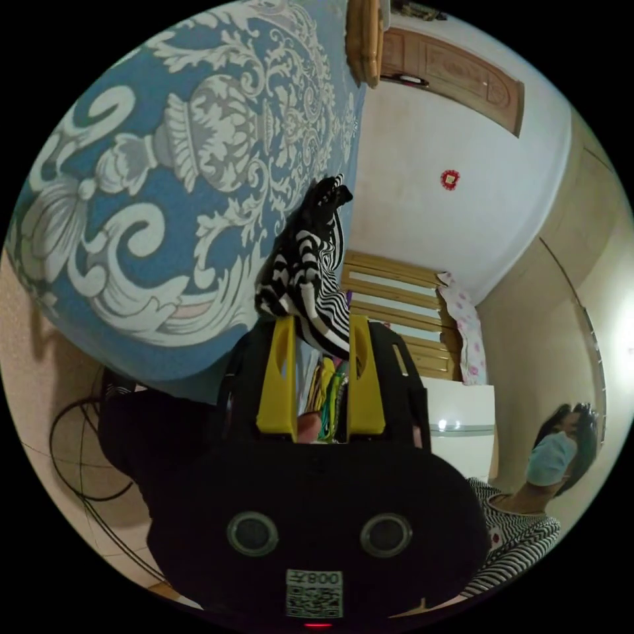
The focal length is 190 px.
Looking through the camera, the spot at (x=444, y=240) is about eight feet away.
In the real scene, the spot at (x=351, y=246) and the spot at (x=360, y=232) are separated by one foot, point to point.
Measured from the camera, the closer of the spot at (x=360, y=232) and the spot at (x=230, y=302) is the spot at (x=230, y=302).
